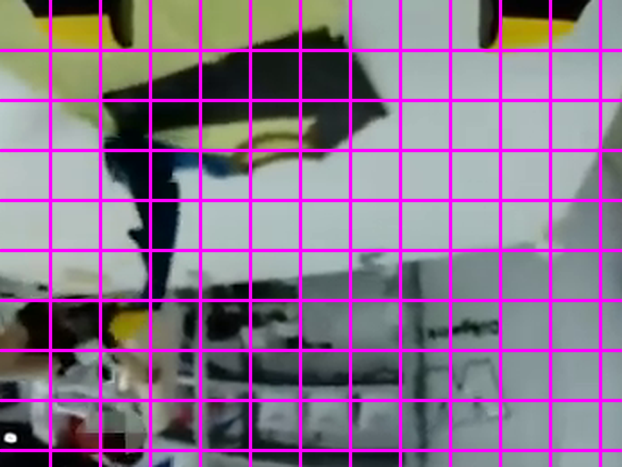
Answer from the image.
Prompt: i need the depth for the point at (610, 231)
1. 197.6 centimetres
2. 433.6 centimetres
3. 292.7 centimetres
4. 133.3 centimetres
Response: 1

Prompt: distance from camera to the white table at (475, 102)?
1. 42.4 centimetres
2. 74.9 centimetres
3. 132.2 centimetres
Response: 1

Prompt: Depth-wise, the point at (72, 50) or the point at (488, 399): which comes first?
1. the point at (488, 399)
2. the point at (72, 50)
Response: 2

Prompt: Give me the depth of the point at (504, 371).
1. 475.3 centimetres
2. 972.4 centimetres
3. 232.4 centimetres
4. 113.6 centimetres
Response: 3

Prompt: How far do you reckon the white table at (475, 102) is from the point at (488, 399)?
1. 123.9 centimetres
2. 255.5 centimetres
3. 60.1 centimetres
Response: 2

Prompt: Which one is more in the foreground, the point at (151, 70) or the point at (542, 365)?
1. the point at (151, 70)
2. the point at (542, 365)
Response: 1

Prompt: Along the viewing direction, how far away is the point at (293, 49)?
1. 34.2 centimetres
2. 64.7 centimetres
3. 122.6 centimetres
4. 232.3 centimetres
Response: 1

